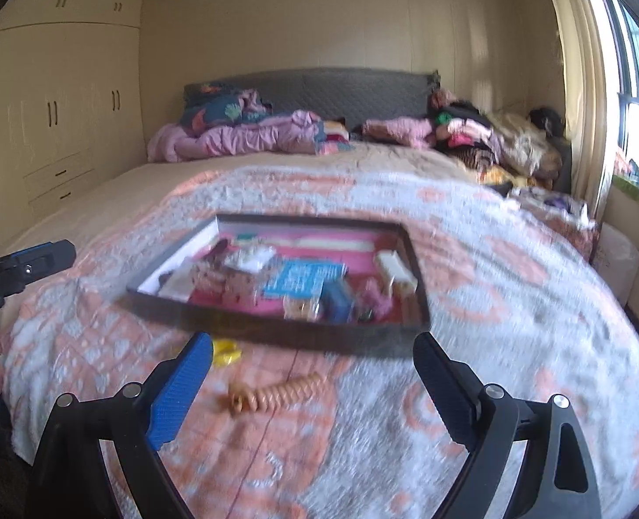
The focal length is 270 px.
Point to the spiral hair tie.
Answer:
(276, 394)

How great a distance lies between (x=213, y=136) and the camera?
1.315 m

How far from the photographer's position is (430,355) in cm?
8.8

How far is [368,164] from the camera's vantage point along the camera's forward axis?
1.022 metres

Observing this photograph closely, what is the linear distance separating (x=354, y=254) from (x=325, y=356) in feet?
0.600

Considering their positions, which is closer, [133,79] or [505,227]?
[505,227]

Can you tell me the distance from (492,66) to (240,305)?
2.731 metres

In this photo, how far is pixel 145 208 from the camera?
0.607 metres

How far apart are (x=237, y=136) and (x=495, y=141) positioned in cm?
154.8

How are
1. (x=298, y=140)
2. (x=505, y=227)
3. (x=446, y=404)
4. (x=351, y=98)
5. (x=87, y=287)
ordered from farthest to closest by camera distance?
(x=351, y=98) → (x=298, y=140) → (x=505, y=227) → (x=87, y=287) → (x=446, y=404)

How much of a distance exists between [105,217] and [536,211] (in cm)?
172.2

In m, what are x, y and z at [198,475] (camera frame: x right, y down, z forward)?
(-0.081, 0.147, 0.125)

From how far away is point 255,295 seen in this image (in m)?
0.258

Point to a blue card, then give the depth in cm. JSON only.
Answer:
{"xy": [301, 277], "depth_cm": 31.7}

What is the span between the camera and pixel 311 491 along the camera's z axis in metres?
0.125

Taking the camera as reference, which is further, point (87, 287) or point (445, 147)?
point (445, 147)

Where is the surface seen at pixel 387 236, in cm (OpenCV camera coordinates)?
(10.2, -3.4, 39.4)

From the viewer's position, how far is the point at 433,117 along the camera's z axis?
5.404 ft

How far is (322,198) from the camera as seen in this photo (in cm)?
59.6
